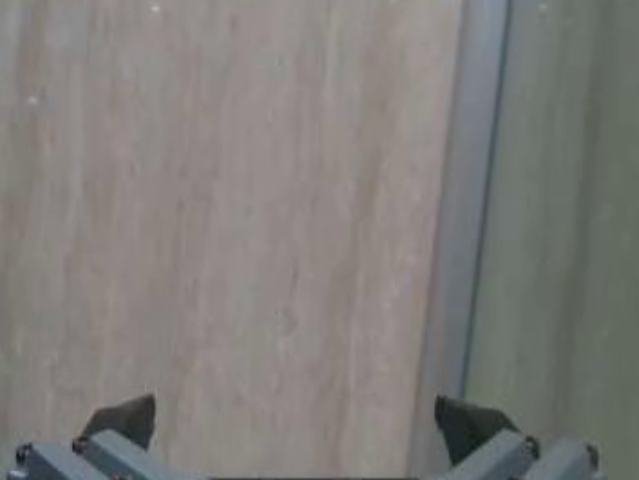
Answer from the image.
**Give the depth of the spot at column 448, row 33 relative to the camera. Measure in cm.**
61.3 cm

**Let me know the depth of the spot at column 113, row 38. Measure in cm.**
52.2 cm

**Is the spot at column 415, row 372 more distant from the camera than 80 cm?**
No

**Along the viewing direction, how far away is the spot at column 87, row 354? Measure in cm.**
53.3 cm

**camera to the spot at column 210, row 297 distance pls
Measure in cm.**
56.2 cm

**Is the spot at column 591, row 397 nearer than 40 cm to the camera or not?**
No

